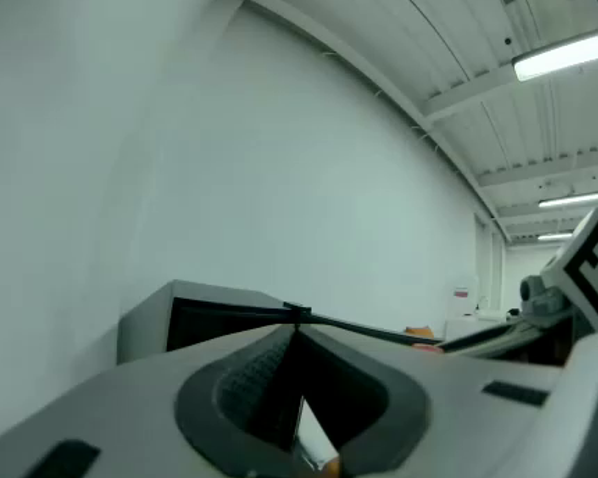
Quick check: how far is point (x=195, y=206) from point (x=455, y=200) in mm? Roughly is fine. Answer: Approximately 2797 millimetres.
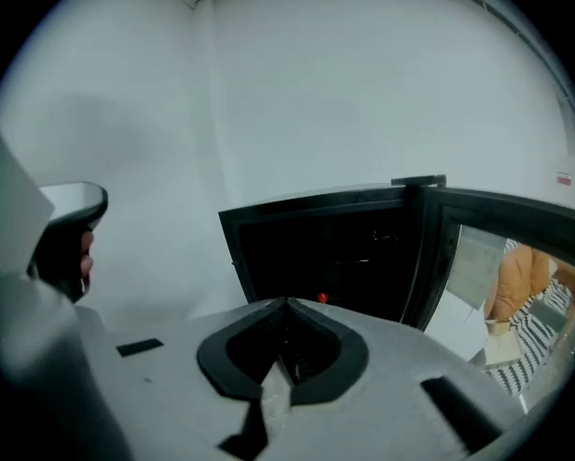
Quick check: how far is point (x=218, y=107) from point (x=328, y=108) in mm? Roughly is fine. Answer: Approximately 477 millimetres.
